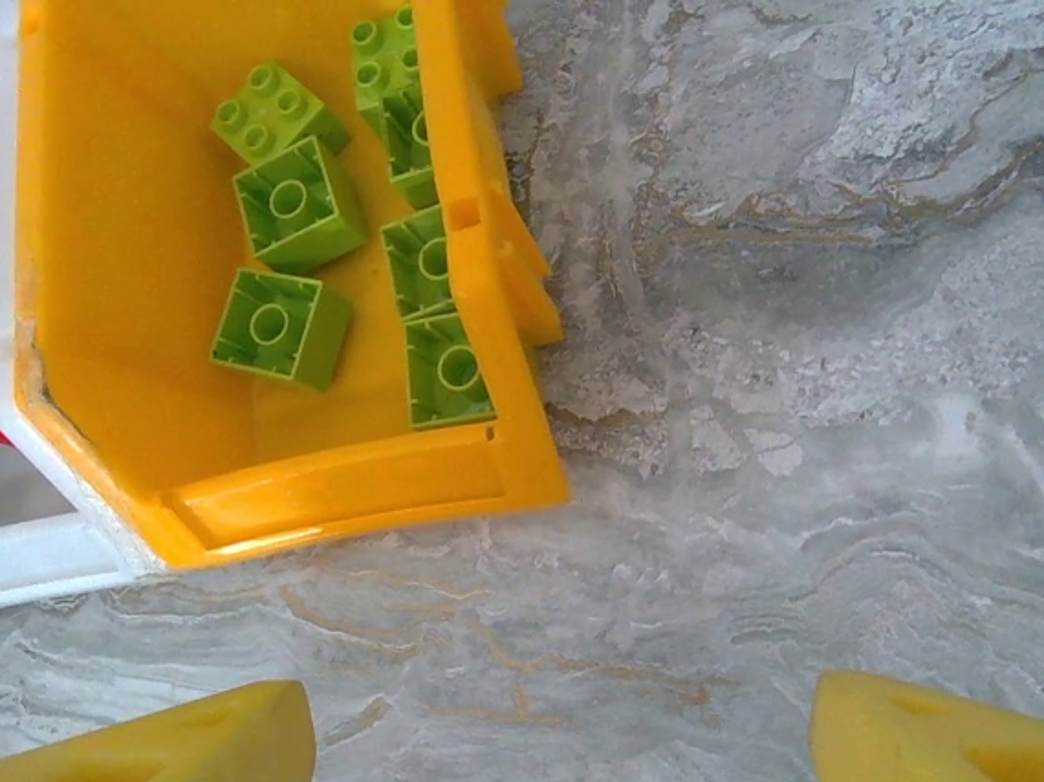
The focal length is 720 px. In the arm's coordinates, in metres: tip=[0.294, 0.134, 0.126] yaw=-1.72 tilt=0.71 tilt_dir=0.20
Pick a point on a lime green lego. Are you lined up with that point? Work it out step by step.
Lime green lego: pixel (284, 325)
Where the gripper would land, going straight down: (675, 649)
Offset right in the image: about -0.114 m
Offset up in the image: about 0.101 m
Image right, in the arm's axes = (cos(yaw), sin(yaw)) = (cos(-1.72), sin(-1.72)) = (-0.149, -0.989)
Image up, in the arm's axes = (-sin(yaw), cos(yaw)) = (0.989, -0.149)
Move = offset right * image right + offset up * image up = -0.114 * (-0.149, -0.989) + 0.101 * (0.989, -0.149) = (0.117, 0.098) m
New position = tip + move = (0.294, 0.134) + (0.117, 0.098) = (0.411, 0.232) m
Distance to move = sqrt(0.117^2 + 0.098^2) = 0.153 m
Lined up (within 0.02 m)? 0.153 >= 0.02, so no
